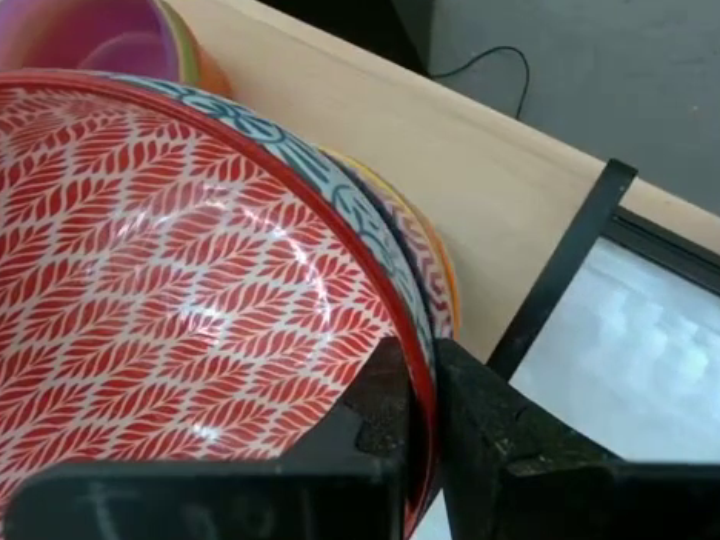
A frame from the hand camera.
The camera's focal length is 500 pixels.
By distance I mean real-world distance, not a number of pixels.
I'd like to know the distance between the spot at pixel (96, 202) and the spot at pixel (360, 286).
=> 3.0 in.
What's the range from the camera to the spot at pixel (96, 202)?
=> 5.4 in.
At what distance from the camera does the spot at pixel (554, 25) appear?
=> 46.1 in.
